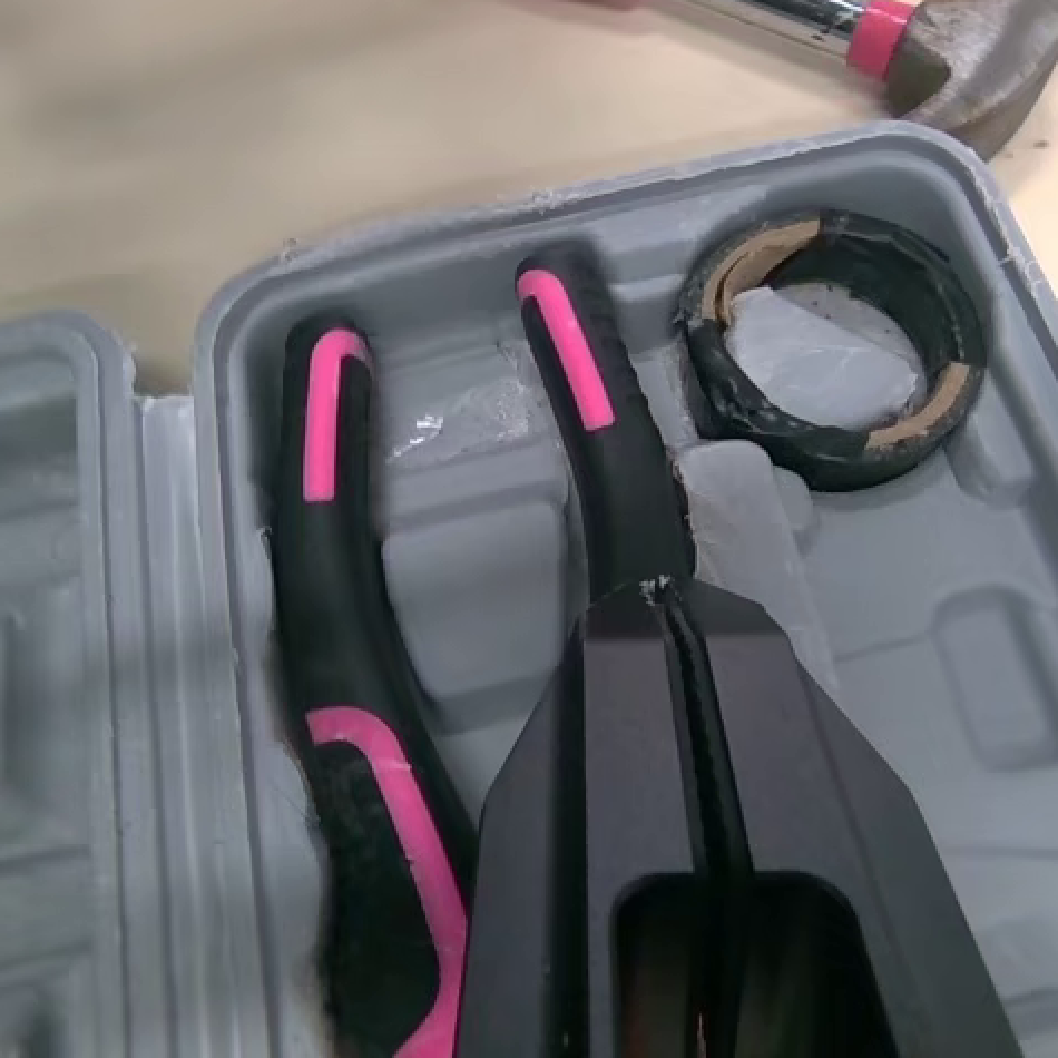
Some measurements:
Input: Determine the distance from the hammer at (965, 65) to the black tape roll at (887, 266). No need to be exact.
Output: 4 centimetres
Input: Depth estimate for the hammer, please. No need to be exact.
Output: 15 centimetres
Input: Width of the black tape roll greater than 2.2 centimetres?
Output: yes
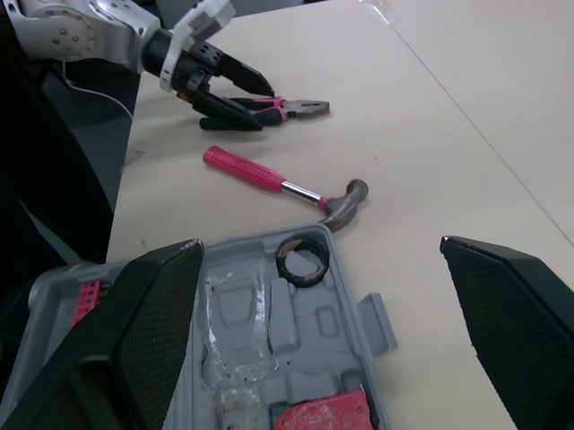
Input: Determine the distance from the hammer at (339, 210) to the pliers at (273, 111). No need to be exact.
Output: 17 centimetres
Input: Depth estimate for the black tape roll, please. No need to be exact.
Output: 30 centimetres
